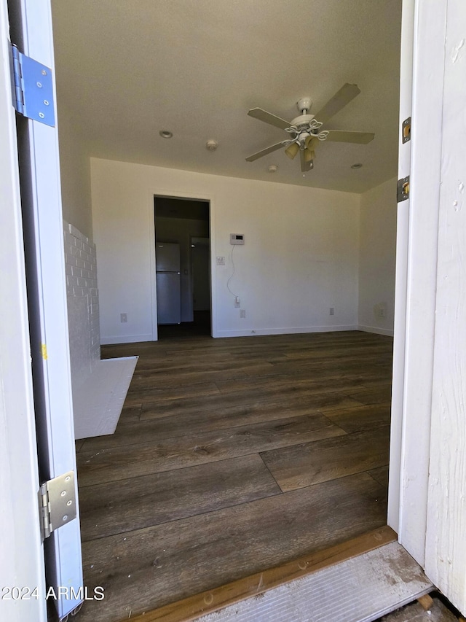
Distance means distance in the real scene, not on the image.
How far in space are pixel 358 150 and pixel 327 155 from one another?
1.11ft

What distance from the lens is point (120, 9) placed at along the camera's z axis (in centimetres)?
134

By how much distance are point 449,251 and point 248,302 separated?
320cm

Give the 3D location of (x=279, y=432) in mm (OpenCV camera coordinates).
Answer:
(222, 576, 1123)

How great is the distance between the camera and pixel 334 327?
413cm

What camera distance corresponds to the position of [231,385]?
1714 millimetres

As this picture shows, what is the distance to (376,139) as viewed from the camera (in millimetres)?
2570

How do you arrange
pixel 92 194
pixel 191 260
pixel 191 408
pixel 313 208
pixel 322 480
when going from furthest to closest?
pixel 191 260 > pixel 313 208 > pixel 92 194 > pixel 191 408 > pixel 322 480

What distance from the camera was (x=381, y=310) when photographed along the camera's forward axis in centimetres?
375

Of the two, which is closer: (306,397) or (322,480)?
(322,480)

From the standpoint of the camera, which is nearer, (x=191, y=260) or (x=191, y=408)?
(x=191, y=408)

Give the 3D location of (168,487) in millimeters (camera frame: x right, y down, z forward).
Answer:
(-220, 603, 811)

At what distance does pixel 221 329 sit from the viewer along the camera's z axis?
11.8 feet

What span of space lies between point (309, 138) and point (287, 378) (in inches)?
81.3

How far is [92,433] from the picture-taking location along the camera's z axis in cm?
114

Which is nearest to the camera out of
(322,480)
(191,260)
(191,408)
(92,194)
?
(322,480)

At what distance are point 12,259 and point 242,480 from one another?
907 mm

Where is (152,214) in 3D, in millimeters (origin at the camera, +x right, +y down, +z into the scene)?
(-1082, -1302, 3188)

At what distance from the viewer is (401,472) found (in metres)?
0.61

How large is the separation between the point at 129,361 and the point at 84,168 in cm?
220

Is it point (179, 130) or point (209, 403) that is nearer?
point (209, 403)

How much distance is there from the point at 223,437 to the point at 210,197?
10.4ft

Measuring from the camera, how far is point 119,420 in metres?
1.26
